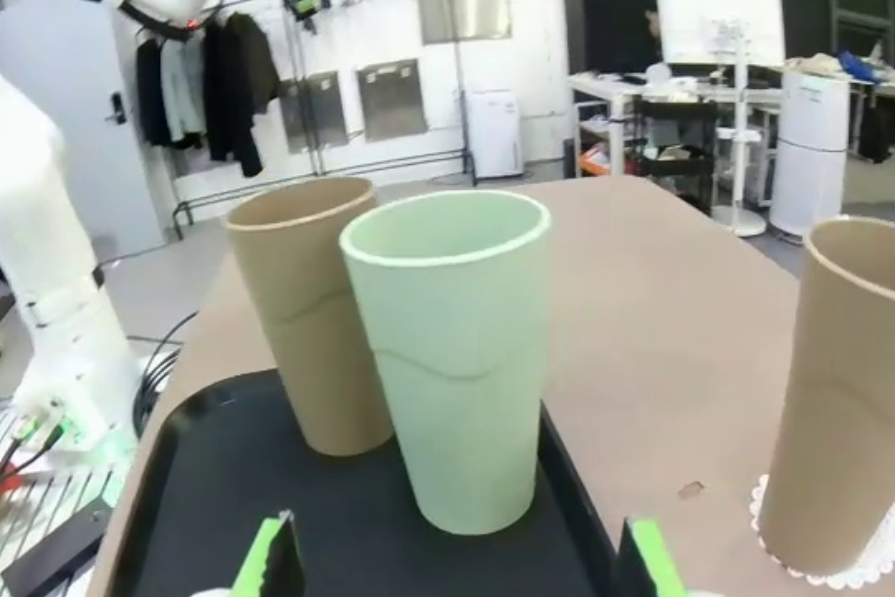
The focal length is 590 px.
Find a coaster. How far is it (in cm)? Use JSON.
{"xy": [879, 559], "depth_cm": 23.5}
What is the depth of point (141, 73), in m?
3.137
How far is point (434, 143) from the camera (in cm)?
398.7
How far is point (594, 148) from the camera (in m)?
3.122
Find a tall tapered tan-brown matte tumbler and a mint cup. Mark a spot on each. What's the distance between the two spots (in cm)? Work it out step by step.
Tall tapered tan-brown matte tumbler: pixel (872, 377), depth ~ 17.0 cm
Mint cup: pixel (449, 270), depth ~ 20.6 cm
Difference in the image plane ~ 15.7 cm
Depth difference = 20.6 - 17.0 = 3.6 cm
Total distance = sqrt(difference in the image plane**2 + depth difference**2) = sqrt(15.7**2 + 3.6**2) = 16.1 cm
